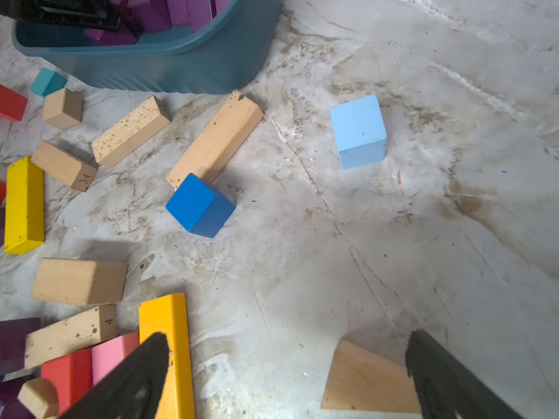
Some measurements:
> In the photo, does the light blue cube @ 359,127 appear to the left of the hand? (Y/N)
N
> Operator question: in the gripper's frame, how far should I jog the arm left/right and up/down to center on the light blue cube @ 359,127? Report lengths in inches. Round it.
2 in to the right / 2 in up
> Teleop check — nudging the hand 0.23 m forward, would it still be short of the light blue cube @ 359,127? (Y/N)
N
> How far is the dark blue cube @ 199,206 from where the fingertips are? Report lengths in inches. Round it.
roughly 4 in
